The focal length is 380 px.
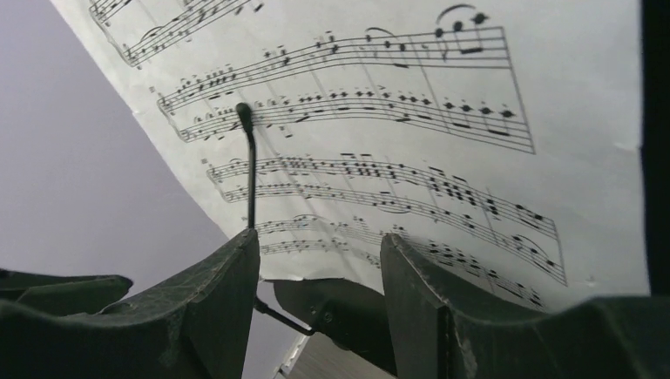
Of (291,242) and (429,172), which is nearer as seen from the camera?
(429,172)

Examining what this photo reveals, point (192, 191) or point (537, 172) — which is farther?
point (192, 191)

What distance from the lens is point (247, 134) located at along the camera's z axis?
160mm

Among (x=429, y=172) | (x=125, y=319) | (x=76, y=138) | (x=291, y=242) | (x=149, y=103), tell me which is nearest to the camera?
(x=125, y=319)

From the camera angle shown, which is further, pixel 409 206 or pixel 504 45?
pixel 409 206

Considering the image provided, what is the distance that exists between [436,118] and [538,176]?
1.06 inches

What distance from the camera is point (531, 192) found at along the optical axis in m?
0.089

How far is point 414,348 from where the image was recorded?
91 mm

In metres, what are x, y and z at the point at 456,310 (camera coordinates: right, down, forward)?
(0.023, 0.023, 0.071)

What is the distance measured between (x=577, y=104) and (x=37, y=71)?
0.639 metres

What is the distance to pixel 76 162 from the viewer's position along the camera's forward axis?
0.562m

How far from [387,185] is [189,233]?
63.2 centimetres

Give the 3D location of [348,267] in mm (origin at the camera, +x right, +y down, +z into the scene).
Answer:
(7, 42, 203)

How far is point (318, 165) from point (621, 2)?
109 mm

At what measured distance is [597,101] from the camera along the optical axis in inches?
2.63

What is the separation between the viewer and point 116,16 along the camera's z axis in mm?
151

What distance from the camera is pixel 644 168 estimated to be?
6.9 centimetres

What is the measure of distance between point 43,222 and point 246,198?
0.524 meters

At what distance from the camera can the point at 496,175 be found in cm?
9.3

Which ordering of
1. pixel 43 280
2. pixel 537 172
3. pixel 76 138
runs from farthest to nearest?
1. pixel 76 138
2. pixel 43 280
3. pixel 537 172

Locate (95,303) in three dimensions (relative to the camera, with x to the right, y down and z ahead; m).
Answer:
(-0.162, 0.077, 0.247)

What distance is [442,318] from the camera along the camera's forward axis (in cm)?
7.1

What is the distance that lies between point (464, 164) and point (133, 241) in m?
0.657
